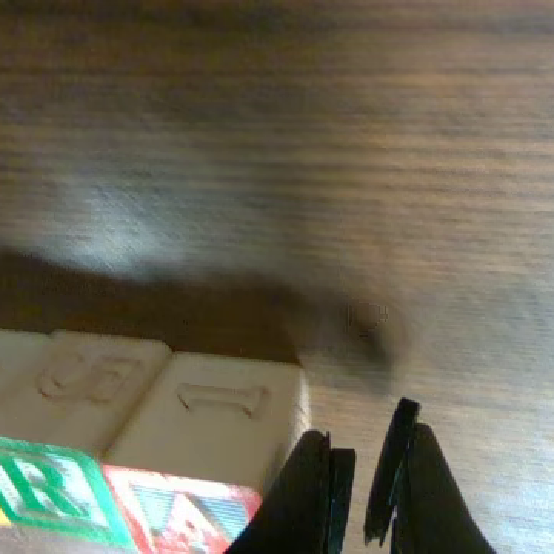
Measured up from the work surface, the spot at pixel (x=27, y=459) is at 1.2 inches.
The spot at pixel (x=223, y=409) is 0.6 inches above the work surface.
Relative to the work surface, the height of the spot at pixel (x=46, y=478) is 1.2 inches.
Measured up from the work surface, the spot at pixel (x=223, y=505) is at 1.2 inches.
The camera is 3.1 inches above the work surface.
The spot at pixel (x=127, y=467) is 1.2 inches above the work surface.
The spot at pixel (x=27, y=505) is 1.2 inches above the work surface.
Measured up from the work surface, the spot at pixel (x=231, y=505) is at 1.2 inches.
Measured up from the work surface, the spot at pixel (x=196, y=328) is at 0.0 inches.
